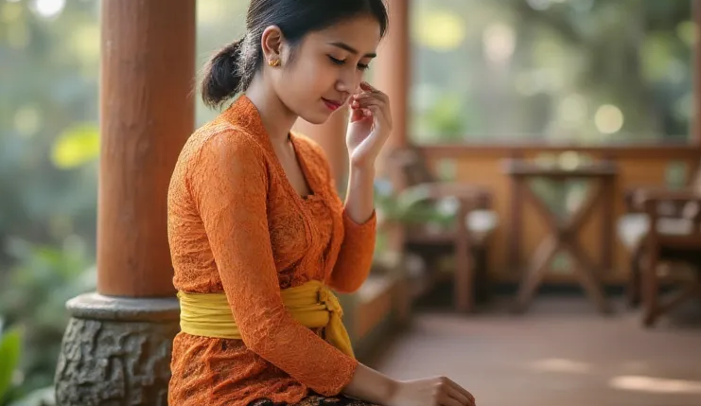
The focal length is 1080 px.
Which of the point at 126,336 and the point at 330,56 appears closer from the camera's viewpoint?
the point at 330,56

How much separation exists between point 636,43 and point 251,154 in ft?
26.2

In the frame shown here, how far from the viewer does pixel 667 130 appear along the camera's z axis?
820 cm

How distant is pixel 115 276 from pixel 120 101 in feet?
1.50

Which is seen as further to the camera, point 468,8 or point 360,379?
point 468,8

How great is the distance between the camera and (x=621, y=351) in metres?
5.33

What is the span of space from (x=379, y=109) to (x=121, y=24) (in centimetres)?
82

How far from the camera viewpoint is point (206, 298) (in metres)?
2.17

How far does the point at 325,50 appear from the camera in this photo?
81.7 inches

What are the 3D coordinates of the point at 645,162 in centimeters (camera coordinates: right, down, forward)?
(211, -29, 770)

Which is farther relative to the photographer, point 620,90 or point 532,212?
point 620,90

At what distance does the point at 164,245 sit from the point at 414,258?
5.24 metres

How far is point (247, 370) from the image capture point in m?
2.12

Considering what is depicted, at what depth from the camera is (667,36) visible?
9.03 meters

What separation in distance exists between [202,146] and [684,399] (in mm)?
2711

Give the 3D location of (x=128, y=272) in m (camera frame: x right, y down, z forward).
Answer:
(-0.58, 0.18, 2.81)

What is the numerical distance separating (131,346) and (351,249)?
25.8 inches

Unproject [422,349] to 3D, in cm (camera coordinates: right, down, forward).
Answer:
(36, 73, 538)

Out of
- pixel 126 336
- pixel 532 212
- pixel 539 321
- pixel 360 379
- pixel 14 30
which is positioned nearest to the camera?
pixel 360 379

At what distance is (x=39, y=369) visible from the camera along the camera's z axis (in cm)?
835

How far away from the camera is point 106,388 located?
2.69 metres

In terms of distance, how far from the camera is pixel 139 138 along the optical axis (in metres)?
2.77

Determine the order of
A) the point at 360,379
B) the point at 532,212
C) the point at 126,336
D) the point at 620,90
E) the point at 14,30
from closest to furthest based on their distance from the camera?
the point at 360,379 → the point at 126,336 → the point at 532,212 → the point at 620,90 → the point at 14,30
